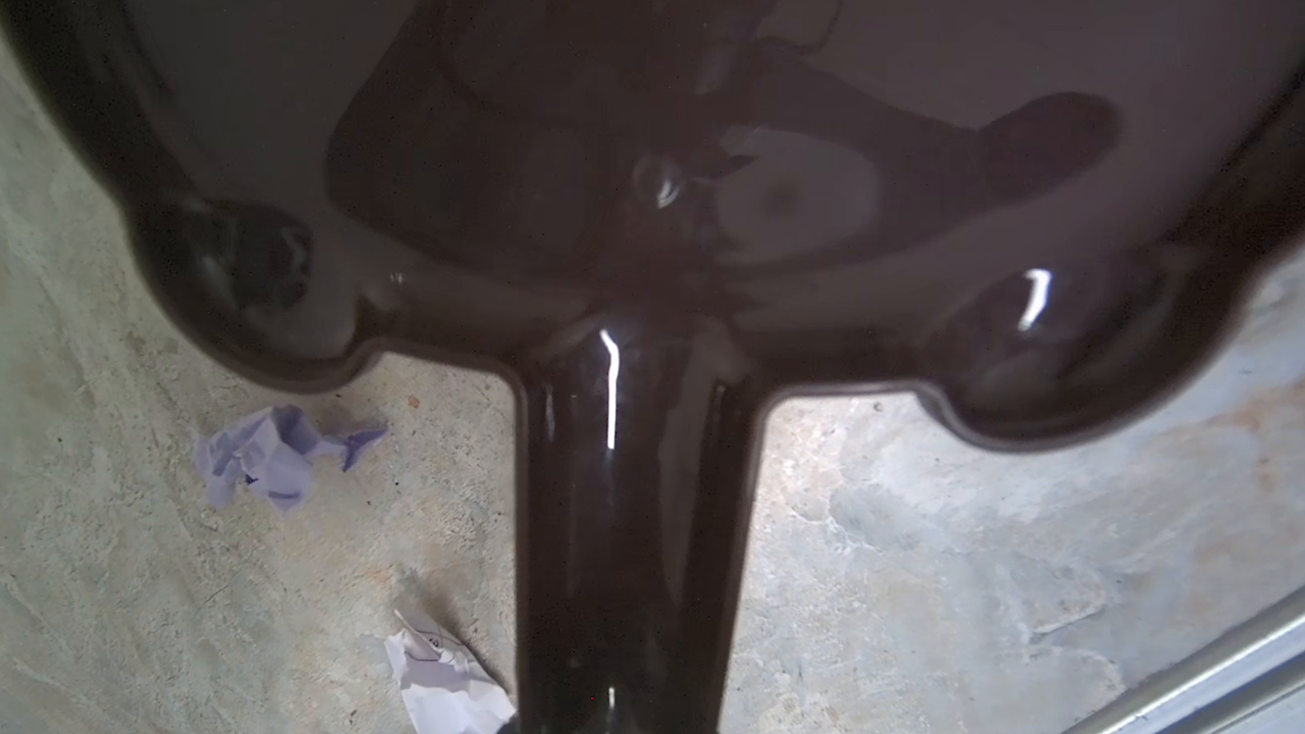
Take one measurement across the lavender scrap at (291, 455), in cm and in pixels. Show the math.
Actual size ≈ 2.5 cm
Edge pixels: (273, 407), (307, 495)
Size in the image = √((307 − 273)² + (495 − 407)²) = 94 px
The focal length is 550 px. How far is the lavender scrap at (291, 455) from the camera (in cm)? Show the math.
Depth = focal length × actual size / size in the image = 550 × 2.5 / 94 = 14.6 cm
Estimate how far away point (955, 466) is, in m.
0.14
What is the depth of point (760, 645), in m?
0.17
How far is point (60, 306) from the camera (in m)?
0.18
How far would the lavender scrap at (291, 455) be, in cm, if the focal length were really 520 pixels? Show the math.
Depth = focal length × actual size / size in the image = 520 × 2.5 / 94 = 13.8 cm
